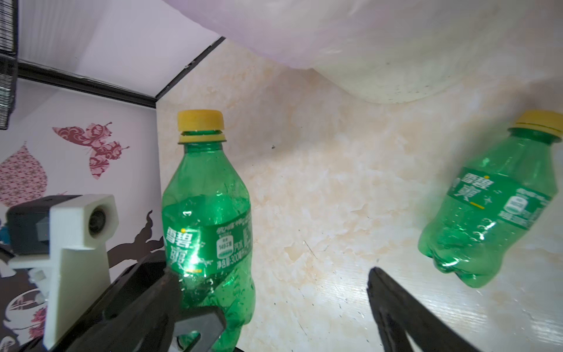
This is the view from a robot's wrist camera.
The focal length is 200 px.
Nudging the yellow cap at column 194, row 120 sideways with fingers on its left side in the camera's view: toward the gripper or away from the gripper?
toward the gripper
Mirror this picture across its horizontal midline: is the yellow cap at column 194, row 120 now right or left of centre?
left
